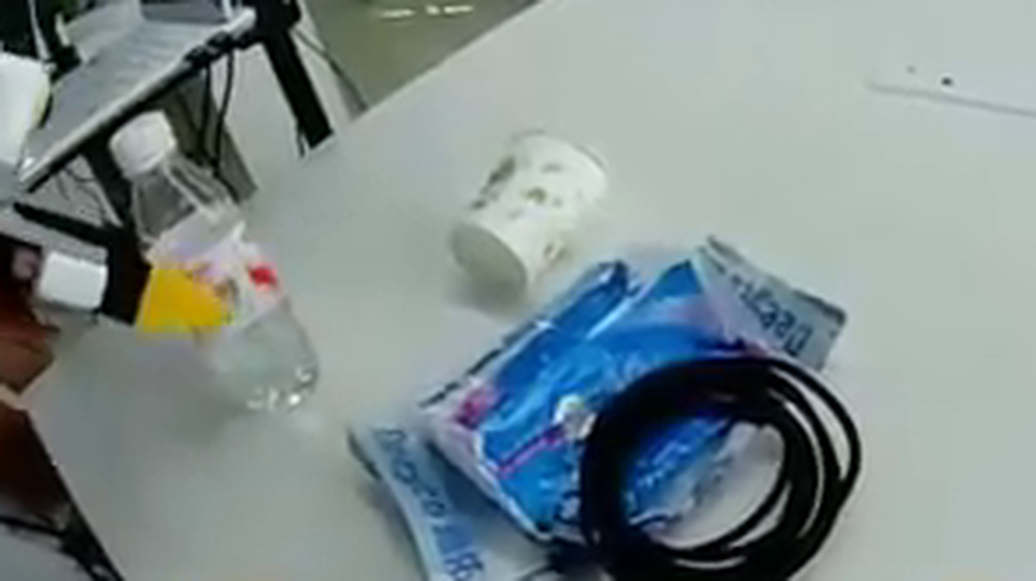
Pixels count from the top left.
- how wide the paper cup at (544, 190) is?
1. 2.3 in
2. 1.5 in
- 1
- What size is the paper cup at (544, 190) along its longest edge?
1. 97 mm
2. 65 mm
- 1
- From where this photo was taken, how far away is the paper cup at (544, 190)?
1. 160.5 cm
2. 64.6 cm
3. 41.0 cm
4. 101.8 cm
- 3
